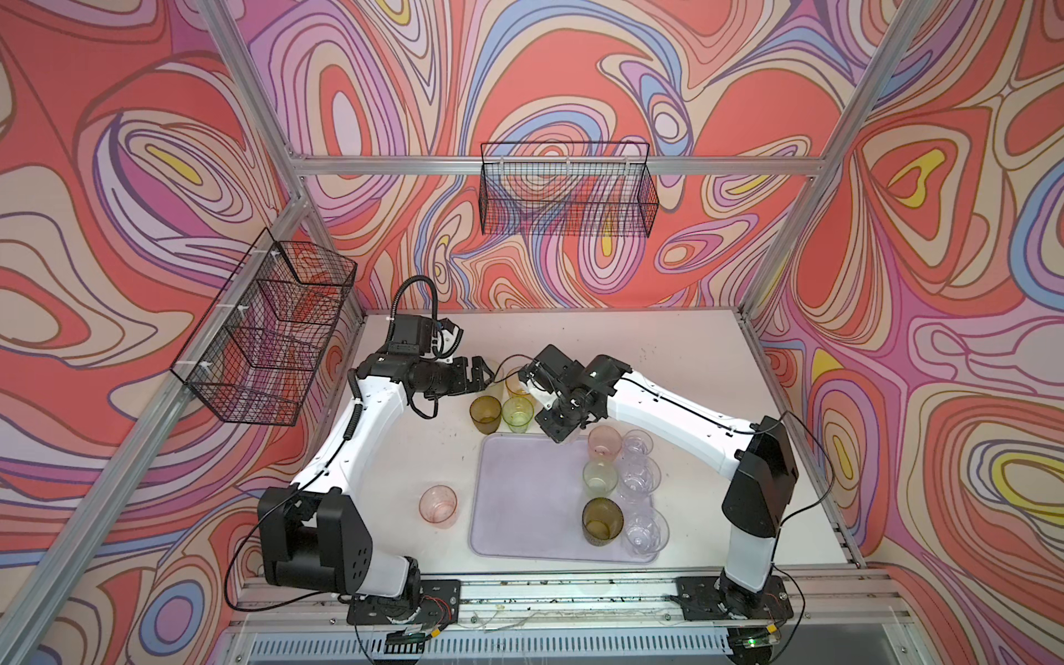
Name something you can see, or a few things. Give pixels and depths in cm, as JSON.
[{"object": "large clear cup", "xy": [647, 531], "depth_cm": 82.3}, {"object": "brown olive textured cup", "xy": [602, 519], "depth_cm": 83.4}, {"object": "pale green textured cup", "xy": [599, 477], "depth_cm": 89.5}, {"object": "pink cup back row", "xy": [604, 441], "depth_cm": 92.3}, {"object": "small clear cup", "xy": [640, 442], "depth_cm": 90.8}, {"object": "pink cup near tray", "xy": [439, 504], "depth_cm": 86.2}]
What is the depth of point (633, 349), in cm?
113.8
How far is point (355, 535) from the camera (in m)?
0.441
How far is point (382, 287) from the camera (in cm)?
120.2
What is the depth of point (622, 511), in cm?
76.1
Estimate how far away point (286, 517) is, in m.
0.448
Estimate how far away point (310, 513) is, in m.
0.460
